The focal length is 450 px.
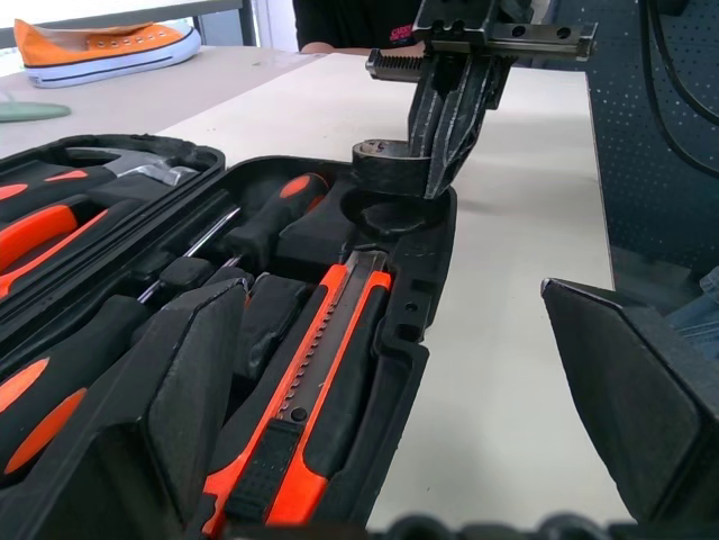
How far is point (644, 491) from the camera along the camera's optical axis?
2.69 inches

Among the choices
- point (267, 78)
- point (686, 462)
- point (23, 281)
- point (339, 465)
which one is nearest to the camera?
point (686, 462)

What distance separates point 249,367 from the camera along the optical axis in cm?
15.3

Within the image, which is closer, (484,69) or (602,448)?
(602,448)

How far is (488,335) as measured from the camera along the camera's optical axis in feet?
0.599

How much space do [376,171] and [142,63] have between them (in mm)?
537

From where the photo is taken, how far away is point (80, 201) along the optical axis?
231mm

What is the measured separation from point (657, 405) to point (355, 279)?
13.5cm

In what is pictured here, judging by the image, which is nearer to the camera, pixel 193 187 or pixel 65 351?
pixel 65 351

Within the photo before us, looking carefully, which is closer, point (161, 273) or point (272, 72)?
point (161, 273)

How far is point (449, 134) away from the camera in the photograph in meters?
0.211

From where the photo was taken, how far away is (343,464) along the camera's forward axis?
0.409 feet

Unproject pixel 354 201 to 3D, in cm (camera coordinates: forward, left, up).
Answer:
(24.6, 0.3, 3.9)

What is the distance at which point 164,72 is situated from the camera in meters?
0.592

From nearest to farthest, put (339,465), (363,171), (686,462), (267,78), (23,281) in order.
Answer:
(686,462) < (339,465) < (23,281) < (363,171) < (267,78)

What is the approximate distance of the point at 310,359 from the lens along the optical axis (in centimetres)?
15.6

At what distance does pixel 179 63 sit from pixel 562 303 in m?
0.687

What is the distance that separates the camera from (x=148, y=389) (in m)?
0.062

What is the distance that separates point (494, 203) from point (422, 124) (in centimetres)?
8.4

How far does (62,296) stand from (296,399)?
0.101m

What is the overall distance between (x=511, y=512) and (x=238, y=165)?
0.223 metres

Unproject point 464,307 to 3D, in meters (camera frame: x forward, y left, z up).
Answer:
(0.197, -0.046, -0.016)

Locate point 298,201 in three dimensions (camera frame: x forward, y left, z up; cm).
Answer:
(23.8, 3.3, 3.7)
